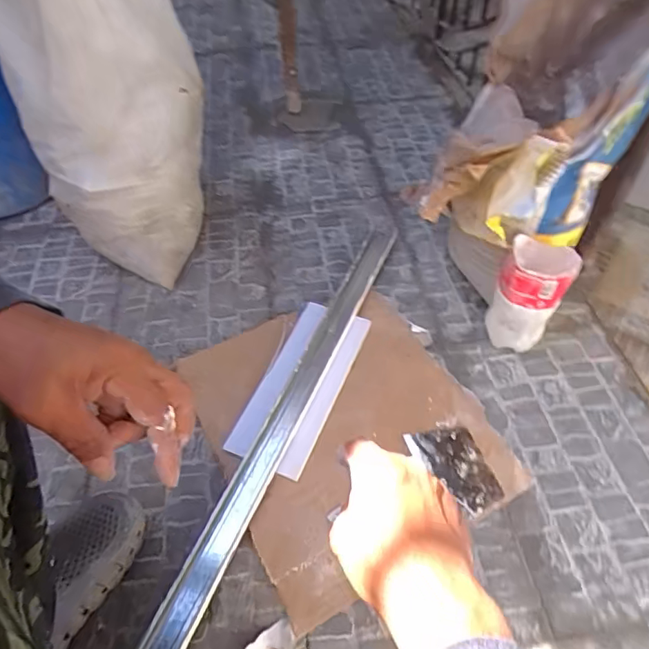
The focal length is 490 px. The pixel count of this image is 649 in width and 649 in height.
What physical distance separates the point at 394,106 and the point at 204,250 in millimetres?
858

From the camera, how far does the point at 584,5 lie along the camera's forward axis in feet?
2.289

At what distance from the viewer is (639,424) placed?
0.784 metres

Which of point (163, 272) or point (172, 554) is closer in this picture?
point (172, 554)

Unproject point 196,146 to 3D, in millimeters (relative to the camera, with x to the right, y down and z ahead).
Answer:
(-268, -372, 1020)

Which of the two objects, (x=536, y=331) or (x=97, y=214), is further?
(x=97, y=214)

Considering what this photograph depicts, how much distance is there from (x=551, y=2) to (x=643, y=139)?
25.0 cm

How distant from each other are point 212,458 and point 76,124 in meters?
0.574

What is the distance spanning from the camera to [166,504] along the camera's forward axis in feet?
2.389

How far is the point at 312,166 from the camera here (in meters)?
1.329

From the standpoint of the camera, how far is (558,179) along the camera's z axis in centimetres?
70.3

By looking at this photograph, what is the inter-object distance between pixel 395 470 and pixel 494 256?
2.080ft

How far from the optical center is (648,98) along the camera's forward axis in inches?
24.75

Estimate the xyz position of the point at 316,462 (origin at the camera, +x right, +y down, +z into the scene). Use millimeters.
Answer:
(-12, 212, 745)

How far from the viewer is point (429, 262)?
1.053 meters

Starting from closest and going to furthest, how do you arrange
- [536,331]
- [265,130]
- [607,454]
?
1. [607,454]
2. [536,331]
3. [265,130]

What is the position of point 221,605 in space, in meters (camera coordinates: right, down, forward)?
(-0.134, 0.366, 0.634)

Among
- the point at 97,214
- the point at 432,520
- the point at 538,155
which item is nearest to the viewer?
the point at 432,520

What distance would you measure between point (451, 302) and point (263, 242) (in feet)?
1.467

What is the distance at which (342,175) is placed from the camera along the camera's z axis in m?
1.269

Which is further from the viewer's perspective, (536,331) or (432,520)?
(536,331)

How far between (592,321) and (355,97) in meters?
1.160

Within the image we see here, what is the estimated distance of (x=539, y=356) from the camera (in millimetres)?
874
